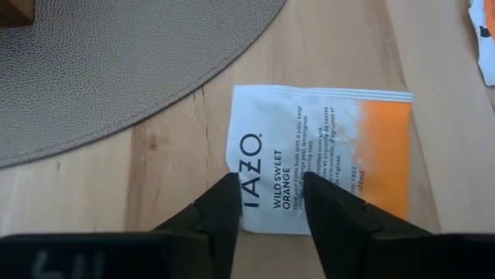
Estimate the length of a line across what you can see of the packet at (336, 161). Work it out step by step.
Physical size ≈ 7.6 cm
Opposite edges: (226, 157), (406, 165)
Size in the image = √((406 − 226)² + (165 − 157)²) = 180 px
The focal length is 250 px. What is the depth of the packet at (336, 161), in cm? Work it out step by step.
Depth = focal length × physical size ÷ size in the image = 250 × 7.6 ÷ 180 = 10.6 cm
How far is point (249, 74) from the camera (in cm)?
11.3
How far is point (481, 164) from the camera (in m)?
0.11
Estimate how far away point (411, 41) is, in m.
0.12
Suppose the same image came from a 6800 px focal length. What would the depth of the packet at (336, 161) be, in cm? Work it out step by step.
Depth = focal length × physical size ÷ size in the image = 6800 × 7.6 ÷ 180 = 287.1 cm
